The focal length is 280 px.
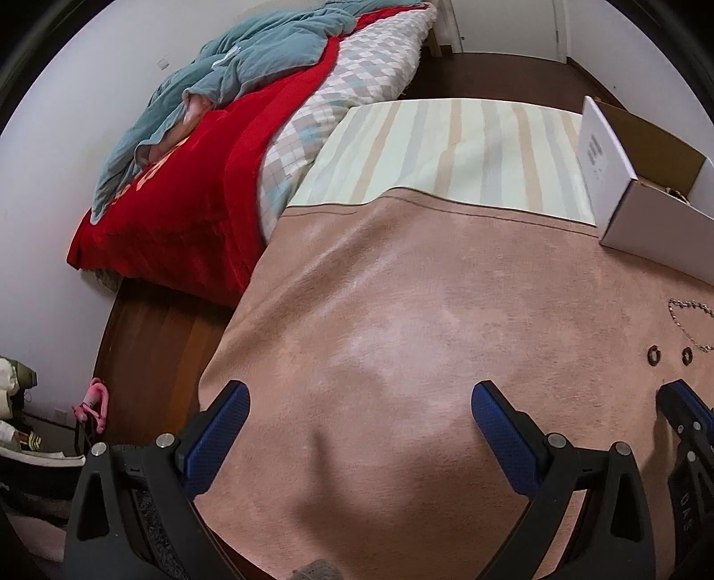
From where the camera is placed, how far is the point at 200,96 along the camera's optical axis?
42.6 centimetres

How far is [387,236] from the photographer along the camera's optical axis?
0.648 ft

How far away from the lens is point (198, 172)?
0.284m

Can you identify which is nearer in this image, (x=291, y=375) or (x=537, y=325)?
(x=537, y=325)

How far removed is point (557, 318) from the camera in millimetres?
140

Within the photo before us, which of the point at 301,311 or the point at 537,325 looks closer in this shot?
the point at 537,325

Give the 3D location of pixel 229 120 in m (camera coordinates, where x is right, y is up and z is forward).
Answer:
(-0.205, 0.288, 0.325)

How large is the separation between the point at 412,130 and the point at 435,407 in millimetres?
278

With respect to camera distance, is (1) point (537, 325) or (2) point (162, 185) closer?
(1) point (537, 325)

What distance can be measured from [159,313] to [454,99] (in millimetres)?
1298

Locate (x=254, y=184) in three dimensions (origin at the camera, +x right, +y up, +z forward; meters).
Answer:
(-0.113, 0.128, 0.260)

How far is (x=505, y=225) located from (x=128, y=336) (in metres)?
1.589

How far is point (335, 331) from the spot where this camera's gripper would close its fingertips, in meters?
0.058

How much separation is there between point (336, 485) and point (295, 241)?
7.71 inches

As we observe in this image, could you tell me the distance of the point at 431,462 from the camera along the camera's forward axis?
13.2 cm

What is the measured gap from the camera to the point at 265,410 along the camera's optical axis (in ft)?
0.574

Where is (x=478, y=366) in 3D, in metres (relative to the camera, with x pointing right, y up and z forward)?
(0.070, -0.037, 0.147)

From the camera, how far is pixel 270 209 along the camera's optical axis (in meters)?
0.272

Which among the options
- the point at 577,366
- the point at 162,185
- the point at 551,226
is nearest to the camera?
the point at 577,366

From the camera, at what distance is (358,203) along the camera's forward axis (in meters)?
0.230

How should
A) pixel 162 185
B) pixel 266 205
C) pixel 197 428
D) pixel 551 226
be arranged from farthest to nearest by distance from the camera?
1. pixel 162 185
2. pixel 266 205
3. pixel 551 226
4. pixel 197 428

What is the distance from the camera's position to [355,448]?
0.149 metres

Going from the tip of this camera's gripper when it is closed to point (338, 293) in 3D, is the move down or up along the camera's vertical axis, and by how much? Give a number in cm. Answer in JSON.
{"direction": "up", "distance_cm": 4.1}

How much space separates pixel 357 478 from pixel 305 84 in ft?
1.637

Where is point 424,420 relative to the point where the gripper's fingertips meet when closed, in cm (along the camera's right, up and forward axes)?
(3.8, -3.3, 1.3)

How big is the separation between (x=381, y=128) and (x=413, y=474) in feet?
1.106

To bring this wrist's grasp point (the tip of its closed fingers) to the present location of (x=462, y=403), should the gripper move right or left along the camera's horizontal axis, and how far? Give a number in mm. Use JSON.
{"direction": "right", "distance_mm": 60}
